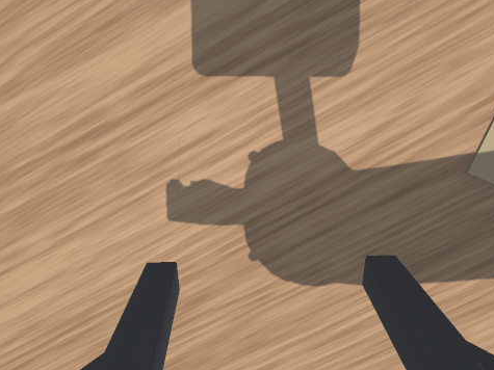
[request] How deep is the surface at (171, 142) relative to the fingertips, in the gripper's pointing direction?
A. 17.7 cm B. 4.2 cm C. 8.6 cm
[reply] C. 8.6 cm
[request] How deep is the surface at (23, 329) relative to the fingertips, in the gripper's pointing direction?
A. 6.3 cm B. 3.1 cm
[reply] A. 6.3 cm
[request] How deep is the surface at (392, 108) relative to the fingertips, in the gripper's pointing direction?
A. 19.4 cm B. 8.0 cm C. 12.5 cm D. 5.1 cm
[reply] B. 8.0 cm
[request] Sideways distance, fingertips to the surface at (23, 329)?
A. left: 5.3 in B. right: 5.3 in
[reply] A. left: 5.3 in
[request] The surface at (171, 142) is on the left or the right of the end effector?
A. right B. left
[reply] B. left
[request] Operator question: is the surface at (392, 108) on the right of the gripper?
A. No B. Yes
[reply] B. Yes
